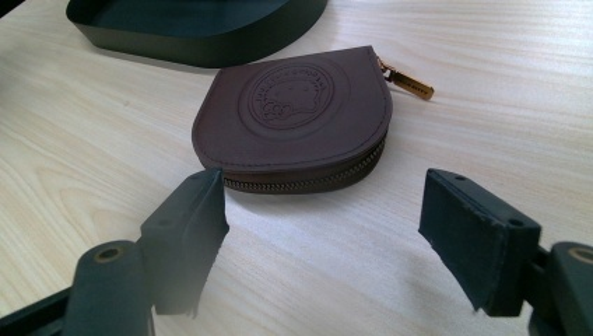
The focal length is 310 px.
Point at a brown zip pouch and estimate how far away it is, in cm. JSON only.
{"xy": [291, 125], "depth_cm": 15.6}
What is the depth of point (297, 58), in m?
0.18
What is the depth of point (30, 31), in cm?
39.6
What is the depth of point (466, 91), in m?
0.17
